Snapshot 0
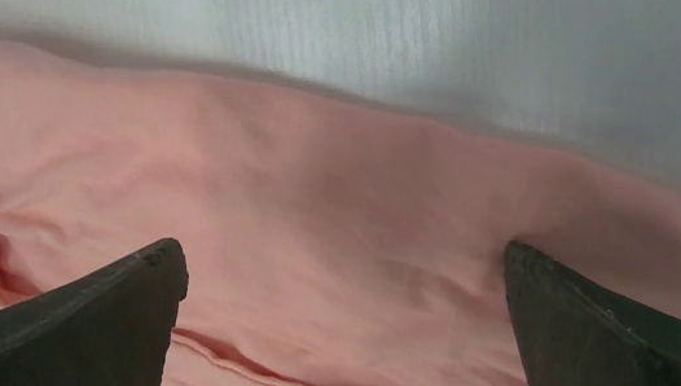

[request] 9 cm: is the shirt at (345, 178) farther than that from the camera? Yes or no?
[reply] yes
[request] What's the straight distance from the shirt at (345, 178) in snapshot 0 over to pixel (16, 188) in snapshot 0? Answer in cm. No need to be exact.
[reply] Roughly 15 cm.
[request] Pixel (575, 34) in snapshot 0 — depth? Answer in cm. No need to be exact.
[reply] Pixel (575, 34) in snapshot 0 sits about 12 cm away.
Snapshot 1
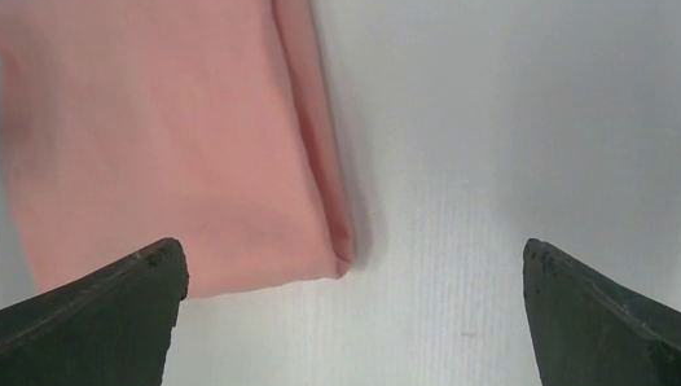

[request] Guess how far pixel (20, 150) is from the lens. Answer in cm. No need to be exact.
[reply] Close to 39 cm.
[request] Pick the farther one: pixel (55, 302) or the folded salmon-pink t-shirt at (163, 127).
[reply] The folded salmon-pink t-shirt at (163, 127), it's more distant.
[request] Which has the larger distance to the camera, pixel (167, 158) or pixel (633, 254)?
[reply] Pixel (167, 158) sits farther back.
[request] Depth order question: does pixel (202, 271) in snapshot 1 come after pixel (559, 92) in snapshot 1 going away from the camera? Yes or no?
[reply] yes
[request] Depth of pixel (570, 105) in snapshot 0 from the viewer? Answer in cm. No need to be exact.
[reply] The depth is 13 cm.
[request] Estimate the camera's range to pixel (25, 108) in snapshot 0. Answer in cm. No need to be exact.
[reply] It's 21 cm away.
